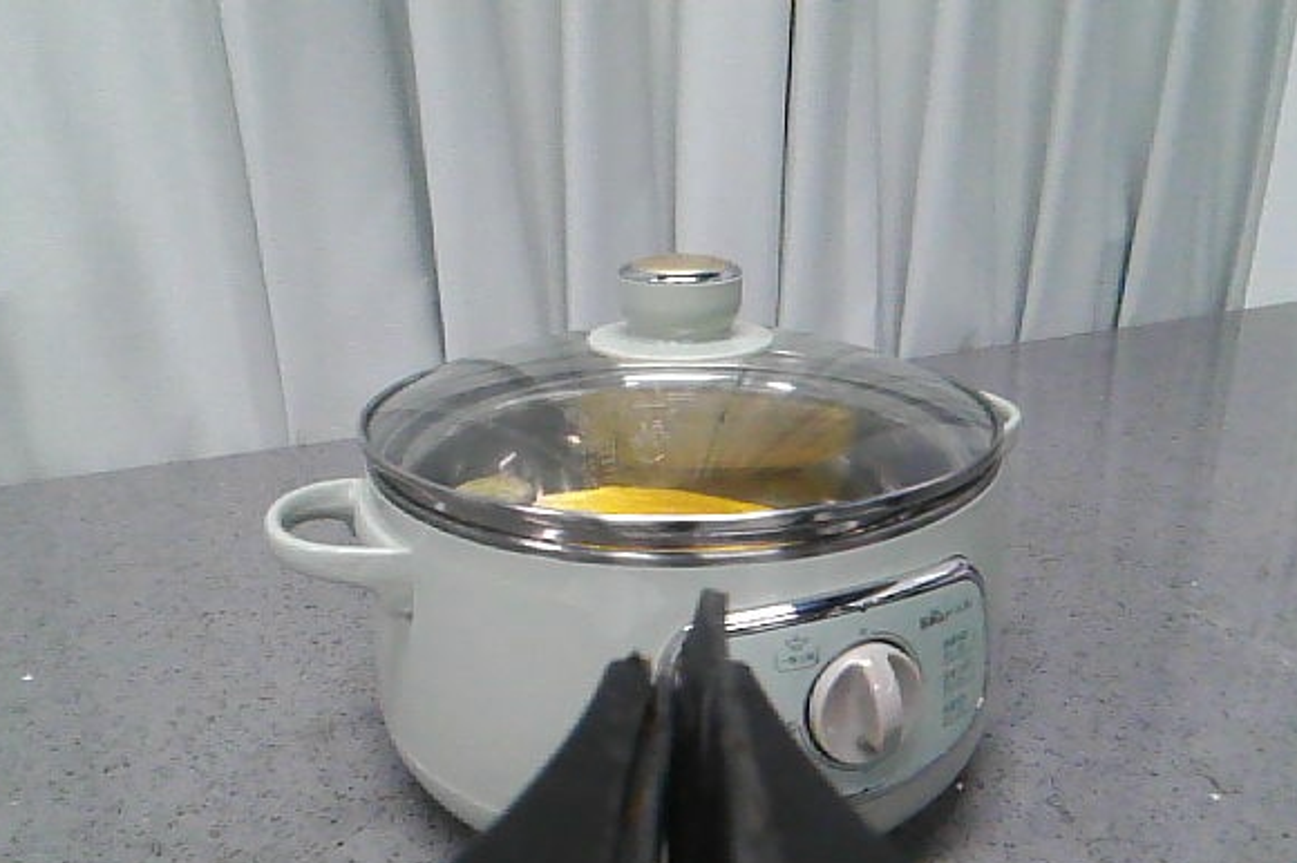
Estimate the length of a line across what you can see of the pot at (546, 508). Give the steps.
Actual size ≈ 24.5 cm
Opposite edges: (271, 541), (1002, 541)
Size in pixels = 1002 - 271 = 731 px
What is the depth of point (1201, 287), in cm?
113.3
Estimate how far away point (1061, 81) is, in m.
0.959
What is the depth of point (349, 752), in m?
0.455
